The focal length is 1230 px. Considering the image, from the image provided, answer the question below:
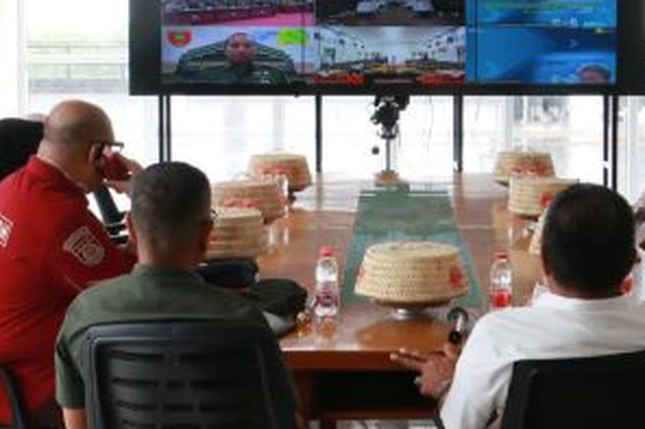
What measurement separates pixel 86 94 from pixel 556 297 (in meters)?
7.79

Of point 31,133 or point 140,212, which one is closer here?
point 140,212

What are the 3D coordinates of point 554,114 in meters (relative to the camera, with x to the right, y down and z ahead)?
(1.83, -0.79, 9.56)

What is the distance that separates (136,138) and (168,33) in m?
2.70

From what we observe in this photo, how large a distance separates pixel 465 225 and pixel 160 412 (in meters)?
2.15

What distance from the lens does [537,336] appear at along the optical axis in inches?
89.2

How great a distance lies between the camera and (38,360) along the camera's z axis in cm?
333

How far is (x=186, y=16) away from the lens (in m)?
7.15

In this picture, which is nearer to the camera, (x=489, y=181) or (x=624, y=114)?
(x=489, y=181)

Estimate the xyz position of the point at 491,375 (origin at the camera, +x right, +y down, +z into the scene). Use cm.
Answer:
(32, 30, 231)

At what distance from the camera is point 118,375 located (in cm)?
237

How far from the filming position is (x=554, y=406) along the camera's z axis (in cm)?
220

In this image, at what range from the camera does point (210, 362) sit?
7.60ft

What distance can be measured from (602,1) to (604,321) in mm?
5127

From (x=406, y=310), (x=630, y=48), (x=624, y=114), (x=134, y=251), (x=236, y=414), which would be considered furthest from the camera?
(x=624, y=114)

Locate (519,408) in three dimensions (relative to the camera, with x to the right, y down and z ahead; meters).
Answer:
(0.35, 0.34, 2.20)

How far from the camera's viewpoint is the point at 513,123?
9.49 metres

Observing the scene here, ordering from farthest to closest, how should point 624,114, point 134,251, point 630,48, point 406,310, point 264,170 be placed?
point 624,114, point 630,48, point 264,170, point 134,251, point 406,310

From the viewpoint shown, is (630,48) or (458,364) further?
(630,48)

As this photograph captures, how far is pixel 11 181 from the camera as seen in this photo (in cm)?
331

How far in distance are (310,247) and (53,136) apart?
38.5 inches

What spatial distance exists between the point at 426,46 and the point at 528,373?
5137 millimetres

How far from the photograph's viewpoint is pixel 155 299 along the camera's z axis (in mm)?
2488
